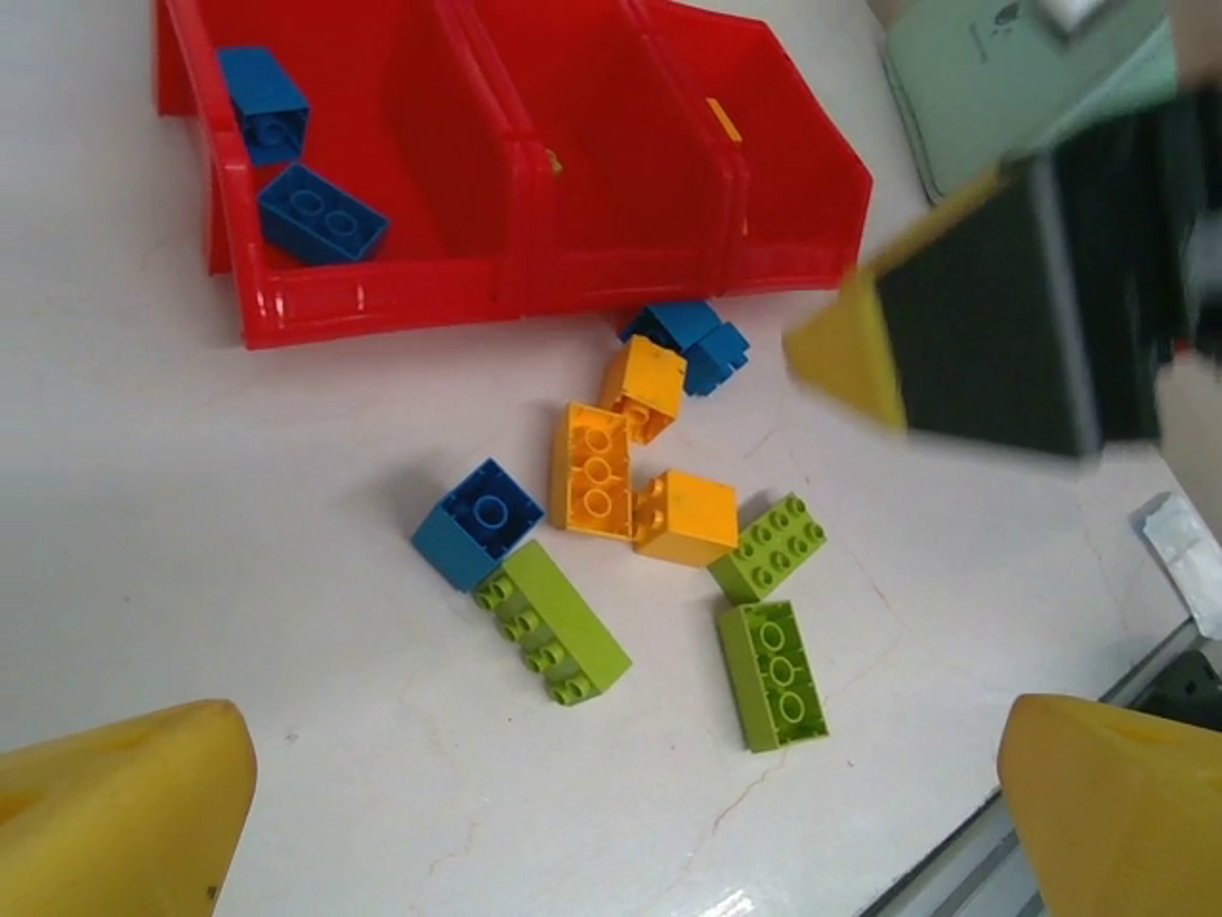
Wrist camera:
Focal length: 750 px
The horizontal direction the yellow-orange brick at (684, 516) must move in the image to reach the blue square brick at (270, 104) is left.
compared to the yellow-orange brick at (684, 516), the blue lego at (478, 524) is more to the left in this shot.
For the blue square brick at (270, 104) versus the yellow-orange brick at (684, 516) in the camera frame, the vertical direction is up.
